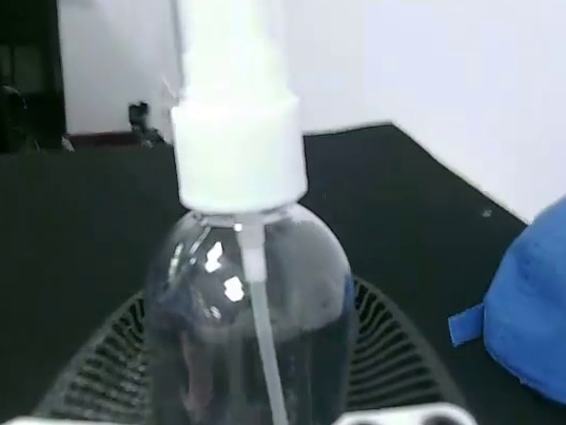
Depth to point column 273, row 196, please.
8.6 cm
Give me the depth of point column 527, row 2.
45.2 cm
Which of the two, point column 145, row 410 or point column 333, row 208, is further from the camera?
Point column 333, row 208
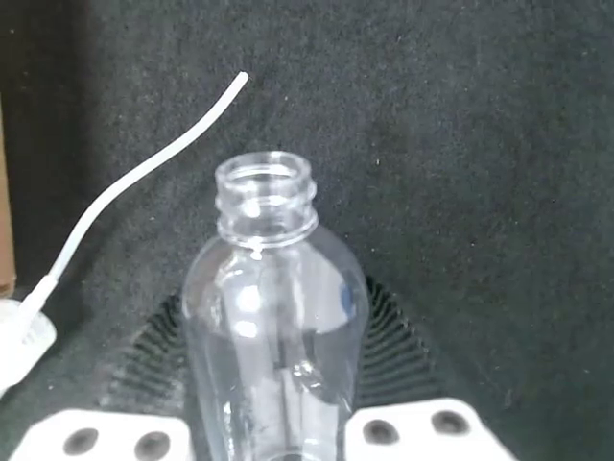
Depth to point column 117, row 266, please.
15.1 cm
Give me the depth of point column 136, row 97.
14.9 cm
Which of the two, point column 157, row 382 or point column 87, row 20, is further from the camera?
Point column 87, row 20
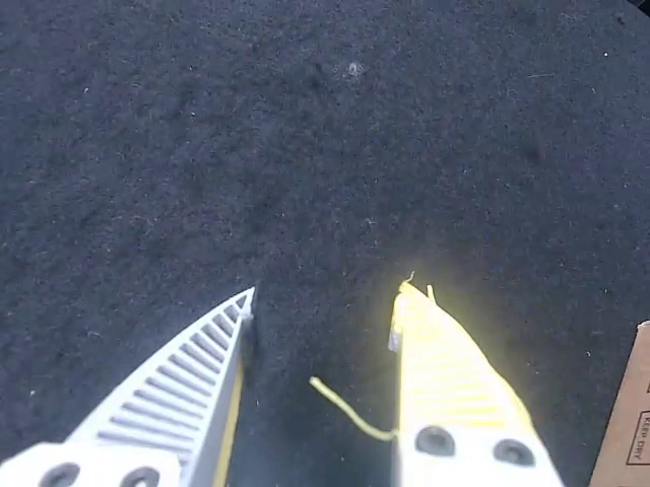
Depth to point column 376, row 277, please.
19.2 cm
Give me the depth of point column 435, row 415.
8.6 cm
Which of the two, point column 117, row 311 or point column 291, row 237, is further from the camera?
Point column 291, row 237
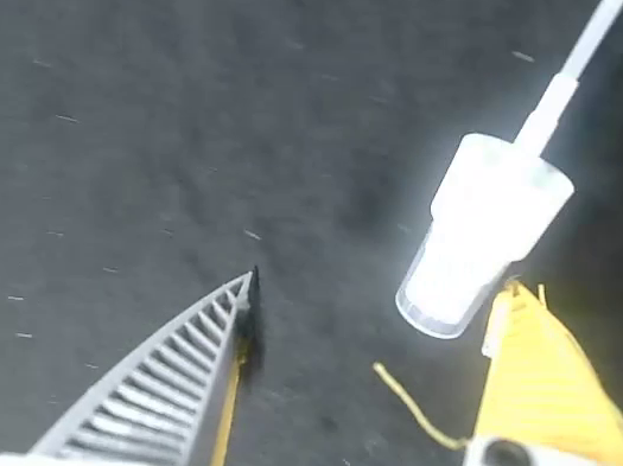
Depth to point column 284, row 39, please.
14.0 cm
Give me the depth of point column 258, row 218.
15.8 cm
Which of the two, point column 44, row 38 or point column 418, row 355, is further from the camera?
Point column 44, row 38
